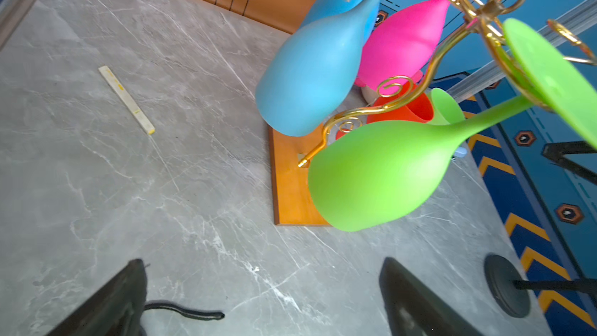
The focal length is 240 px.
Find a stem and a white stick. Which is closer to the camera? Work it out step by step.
Stem: at (494, 115), depth ~ 13.5 cm
White stick: at (105, 72), depth ~ 38.3 cm
Comparison: 13.5 < 38.3
Closer to the camera: stem
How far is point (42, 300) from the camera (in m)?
0.254
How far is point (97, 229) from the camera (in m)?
0.298
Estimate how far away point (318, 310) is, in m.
0.358
